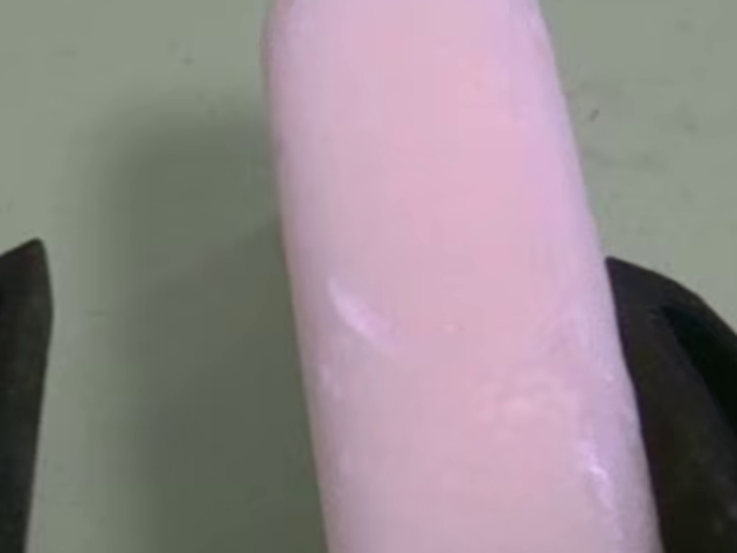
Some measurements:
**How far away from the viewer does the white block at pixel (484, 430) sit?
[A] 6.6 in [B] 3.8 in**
B

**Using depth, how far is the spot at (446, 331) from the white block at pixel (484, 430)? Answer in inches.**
0.3 in.

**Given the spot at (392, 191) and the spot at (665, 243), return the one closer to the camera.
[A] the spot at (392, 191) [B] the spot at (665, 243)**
A

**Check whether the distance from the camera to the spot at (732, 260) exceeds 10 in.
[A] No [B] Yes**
A

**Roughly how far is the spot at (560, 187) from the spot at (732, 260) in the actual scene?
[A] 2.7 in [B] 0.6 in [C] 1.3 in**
A

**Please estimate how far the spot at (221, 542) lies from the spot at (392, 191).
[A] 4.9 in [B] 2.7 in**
B

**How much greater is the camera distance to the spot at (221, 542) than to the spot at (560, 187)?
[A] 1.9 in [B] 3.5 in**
A

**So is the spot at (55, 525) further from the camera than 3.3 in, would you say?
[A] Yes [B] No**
A

